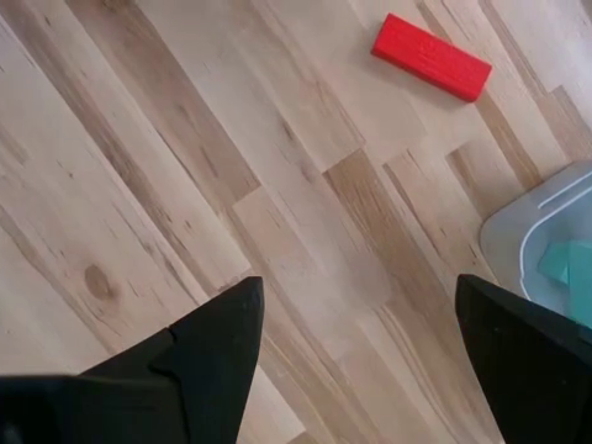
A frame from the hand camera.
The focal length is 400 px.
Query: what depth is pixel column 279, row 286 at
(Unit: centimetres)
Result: 33.2 centimeters.
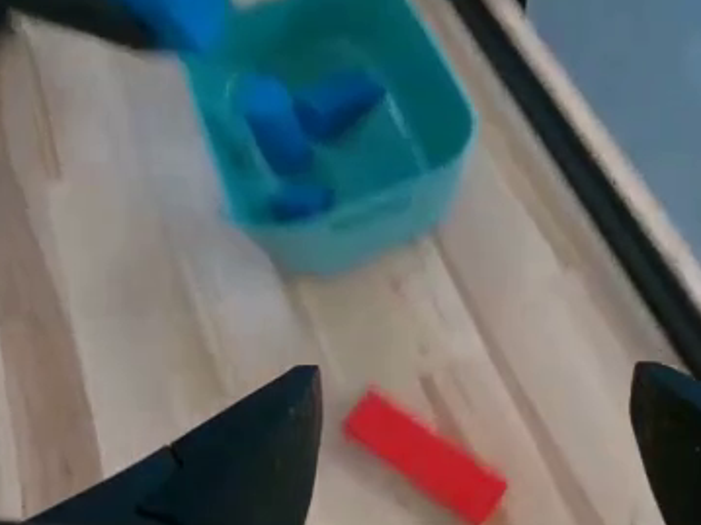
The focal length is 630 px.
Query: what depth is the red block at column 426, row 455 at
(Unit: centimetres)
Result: 32.6 centimeters.
